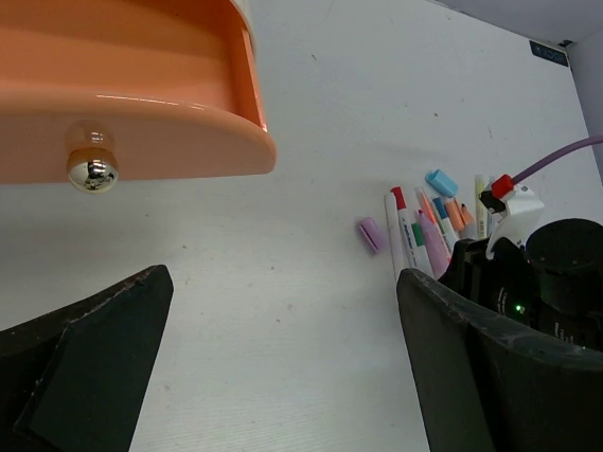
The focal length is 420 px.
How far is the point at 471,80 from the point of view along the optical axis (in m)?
0.68

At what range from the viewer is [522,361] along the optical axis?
6.7cm

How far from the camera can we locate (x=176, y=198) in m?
0.42

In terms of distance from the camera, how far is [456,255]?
43.1 centimetres

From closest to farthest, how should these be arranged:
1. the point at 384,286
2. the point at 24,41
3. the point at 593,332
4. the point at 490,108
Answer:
the point at 24,41
the point at 593,332
the point at 384,286
the point at 490,108

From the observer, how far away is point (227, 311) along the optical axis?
414 mm

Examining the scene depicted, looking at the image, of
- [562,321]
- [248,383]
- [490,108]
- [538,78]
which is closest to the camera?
[562,321]

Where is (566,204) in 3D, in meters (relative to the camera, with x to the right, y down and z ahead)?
(0.450, -0.036, 0.705)

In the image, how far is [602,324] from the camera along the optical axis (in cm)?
32.0

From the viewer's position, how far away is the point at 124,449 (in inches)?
4.48

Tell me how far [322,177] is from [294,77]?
5.34 inches

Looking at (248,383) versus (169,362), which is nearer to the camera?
(169,362)

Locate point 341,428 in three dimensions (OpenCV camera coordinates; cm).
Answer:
(4.2, 21.2, 43.2)

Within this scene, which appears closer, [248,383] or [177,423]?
[177,423]

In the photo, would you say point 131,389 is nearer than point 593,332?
Yes

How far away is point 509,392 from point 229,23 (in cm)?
26.7

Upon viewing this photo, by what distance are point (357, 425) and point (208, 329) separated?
19.1cm

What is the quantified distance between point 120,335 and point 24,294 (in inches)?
11.81

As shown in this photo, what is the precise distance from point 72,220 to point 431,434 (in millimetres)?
365

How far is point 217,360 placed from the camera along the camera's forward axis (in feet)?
1.30

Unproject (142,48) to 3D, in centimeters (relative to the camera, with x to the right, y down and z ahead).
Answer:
(-9.8, -11.0, 25.4)

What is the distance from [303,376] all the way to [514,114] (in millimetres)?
572

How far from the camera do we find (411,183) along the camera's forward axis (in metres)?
0.56
